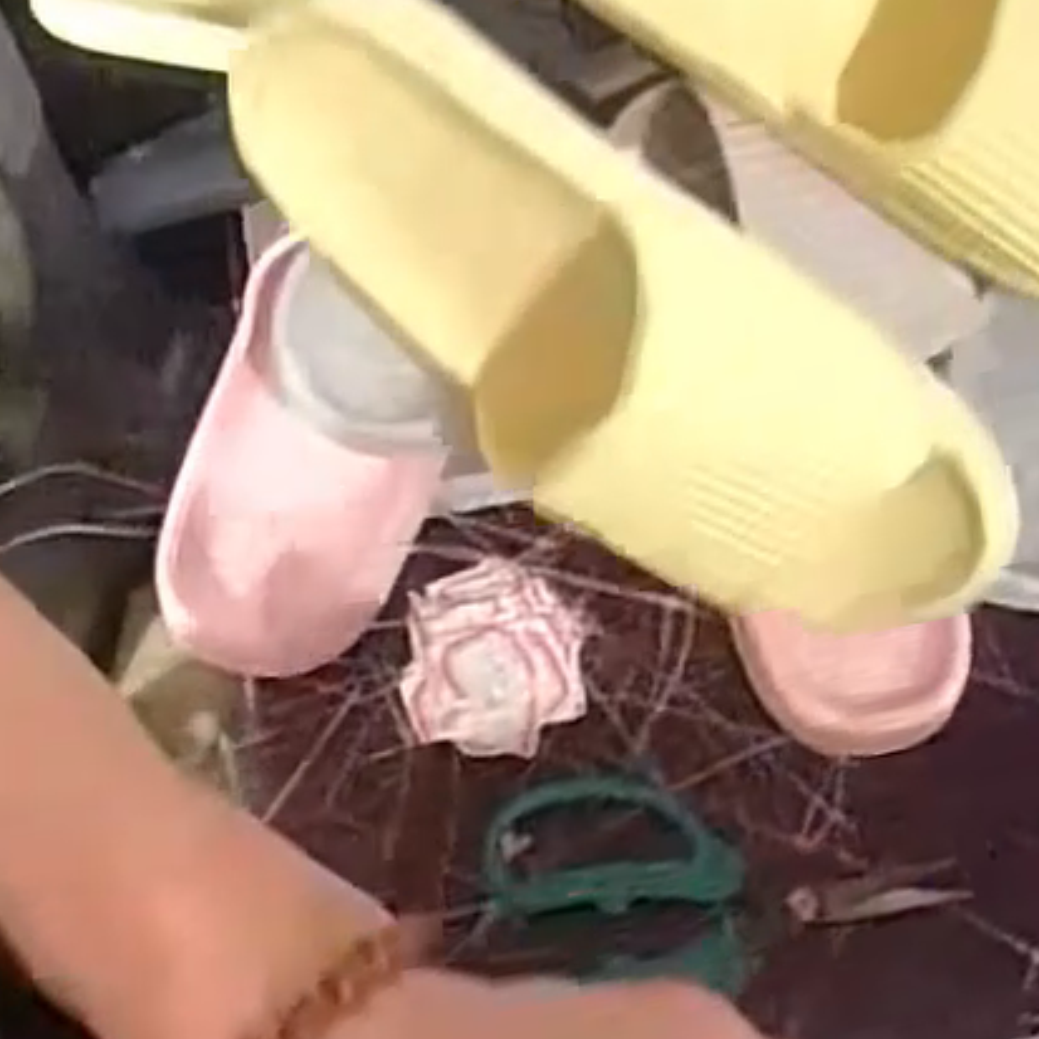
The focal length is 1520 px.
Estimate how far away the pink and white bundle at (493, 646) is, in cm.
52.6
